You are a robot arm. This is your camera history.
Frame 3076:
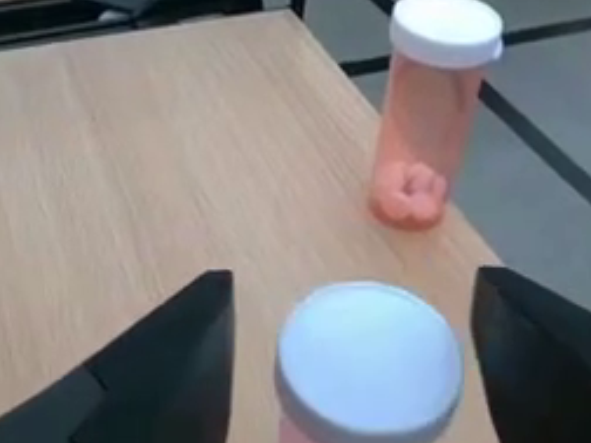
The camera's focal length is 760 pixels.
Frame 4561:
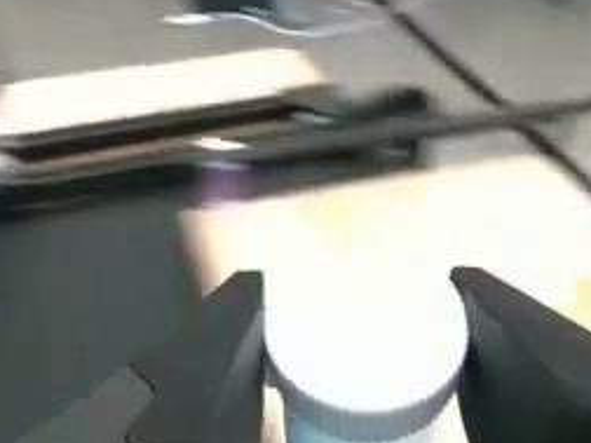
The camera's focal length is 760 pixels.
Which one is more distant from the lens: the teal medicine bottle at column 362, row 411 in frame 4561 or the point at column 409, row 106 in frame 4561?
The farther one is the point at column 409, row 106 in frame 4561.
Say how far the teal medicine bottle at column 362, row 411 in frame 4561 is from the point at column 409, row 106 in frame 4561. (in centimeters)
The distance is about 59.2 centimetres.
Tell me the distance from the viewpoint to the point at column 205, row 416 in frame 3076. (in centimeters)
The point at column 205, row 416 in frame 3076 sits about 8.4 centimetres away.
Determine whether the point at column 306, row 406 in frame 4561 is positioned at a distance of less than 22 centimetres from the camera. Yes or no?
Yes.
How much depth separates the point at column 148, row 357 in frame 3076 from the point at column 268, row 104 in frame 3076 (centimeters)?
17.7 centimetres more distance.
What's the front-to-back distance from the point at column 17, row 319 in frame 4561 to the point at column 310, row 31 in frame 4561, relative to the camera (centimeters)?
219.5 centimetres, approximately.
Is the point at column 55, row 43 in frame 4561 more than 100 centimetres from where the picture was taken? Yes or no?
Yes.
